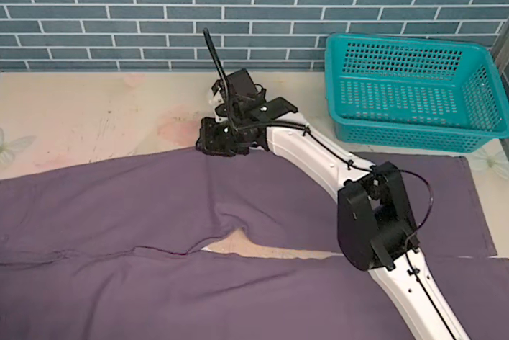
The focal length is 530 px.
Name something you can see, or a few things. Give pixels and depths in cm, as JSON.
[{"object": "teal plastic basket", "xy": [397, 96], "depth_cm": 119.2}]
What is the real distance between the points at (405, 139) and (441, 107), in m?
0.178
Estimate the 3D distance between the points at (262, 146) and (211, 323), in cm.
29.9
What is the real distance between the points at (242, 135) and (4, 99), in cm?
62.3
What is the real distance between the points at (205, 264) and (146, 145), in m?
0.296
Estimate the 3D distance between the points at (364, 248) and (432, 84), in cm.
64.4
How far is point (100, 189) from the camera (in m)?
1.030
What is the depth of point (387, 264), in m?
0.697
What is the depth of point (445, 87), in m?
1.209
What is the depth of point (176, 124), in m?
1.134
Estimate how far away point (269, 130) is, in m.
0.824
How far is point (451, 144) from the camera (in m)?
1.063
